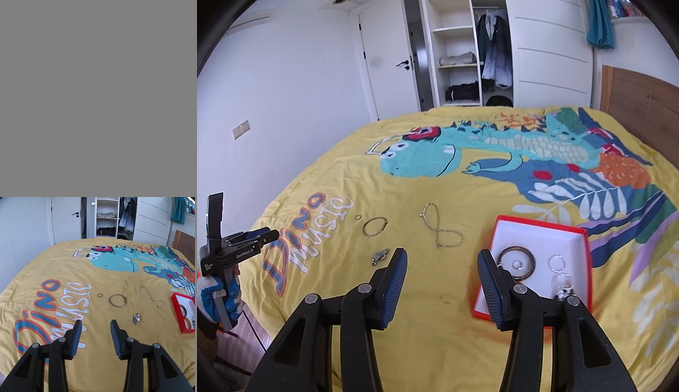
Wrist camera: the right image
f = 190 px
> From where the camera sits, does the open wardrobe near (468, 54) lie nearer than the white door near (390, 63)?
Yes.
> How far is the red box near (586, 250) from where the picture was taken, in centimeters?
28.1
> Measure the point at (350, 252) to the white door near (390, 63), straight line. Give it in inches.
82.0
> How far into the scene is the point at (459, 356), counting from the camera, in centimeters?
21.0
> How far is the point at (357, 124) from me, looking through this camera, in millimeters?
2055
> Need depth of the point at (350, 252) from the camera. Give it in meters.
0.387
